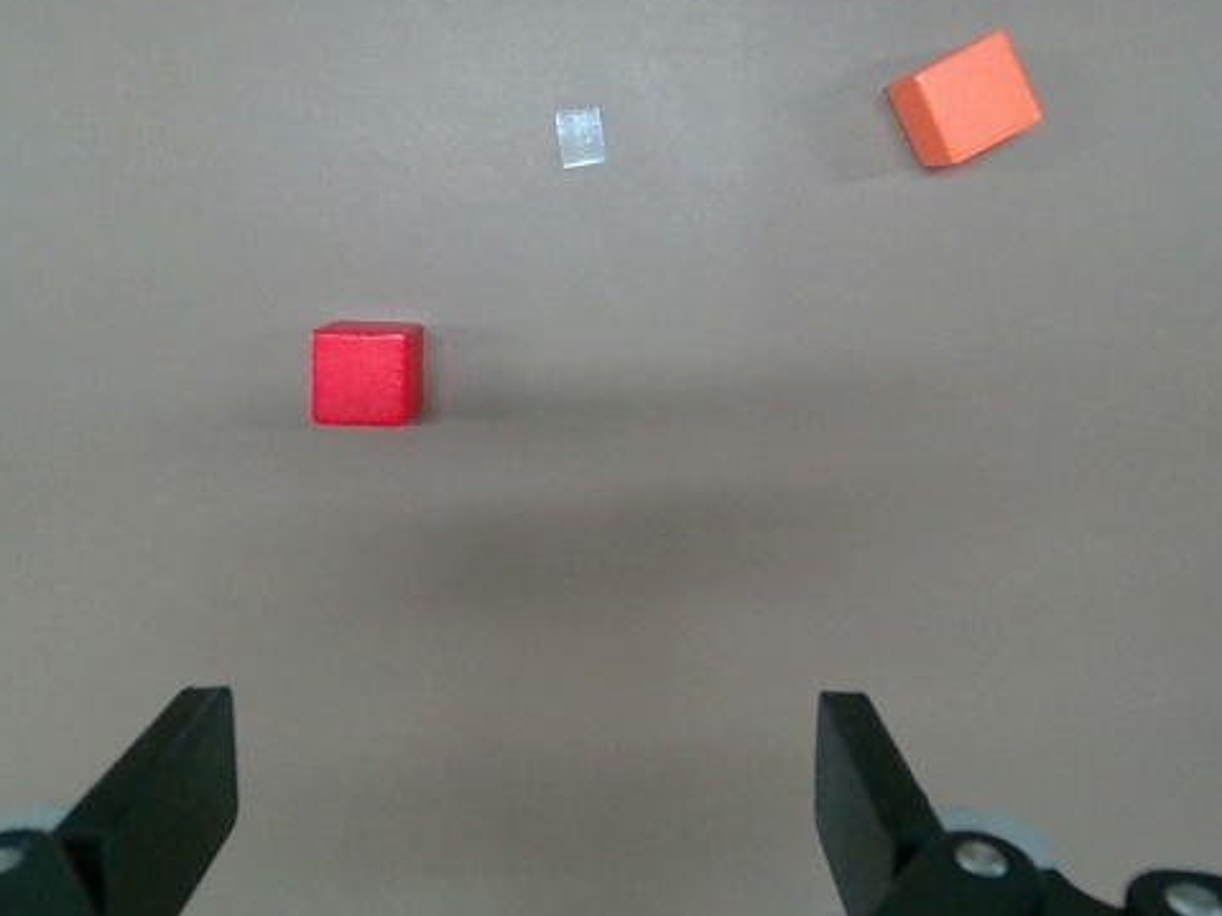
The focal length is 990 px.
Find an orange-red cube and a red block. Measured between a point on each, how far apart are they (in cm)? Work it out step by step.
Orange-red cube: at (963, 100), depth ≈ 47.8 cm
Red block: at (366, 371), depth ≈ 49.3 cm
Offset in the image plane ≈ 32.1 cm
Depth offset = 49.3 − 47.8 = 1.5 cm
Straight-line distance = √(offset in the image plane² + depth offset²) = √(32.1² + 1.5²) = 32.1 cm
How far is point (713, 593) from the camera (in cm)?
56.4
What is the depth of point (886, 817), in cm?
11.6
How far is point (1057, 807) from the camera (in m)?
0.581
